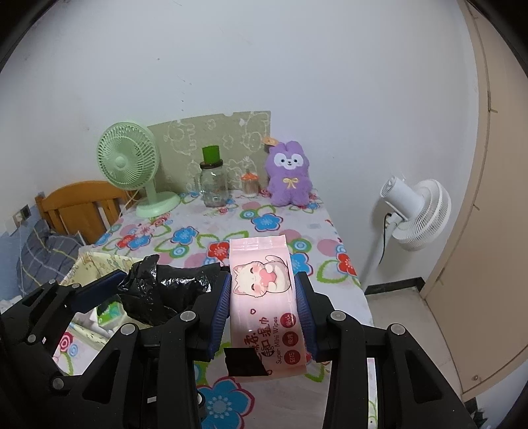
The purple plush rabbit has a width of 121 mm.
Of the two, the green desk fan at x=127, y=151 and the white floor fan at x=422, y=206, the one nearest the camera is the green desk fan.
